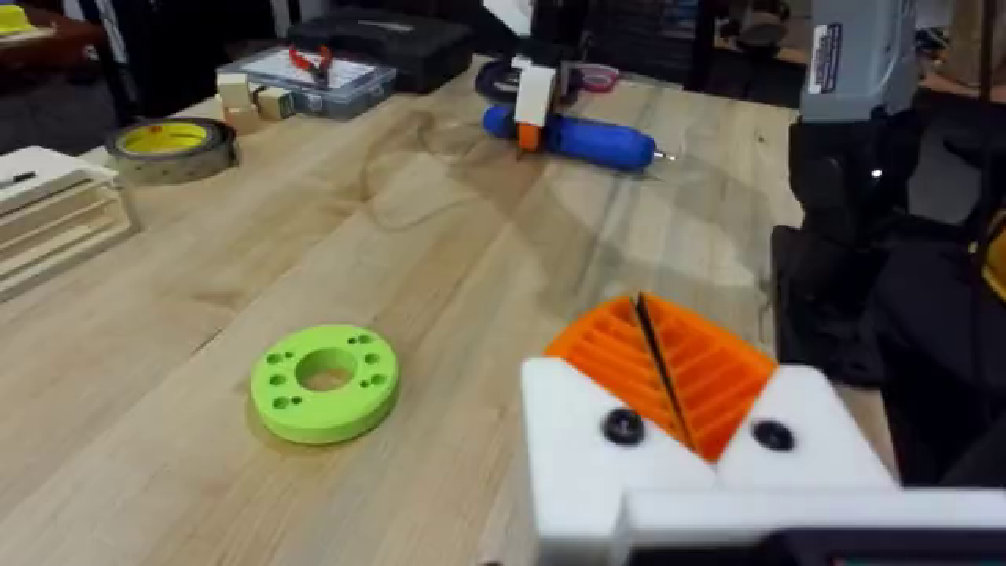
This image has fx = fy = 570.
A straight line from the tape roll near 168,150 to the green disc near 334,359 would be 37.4 cm long.
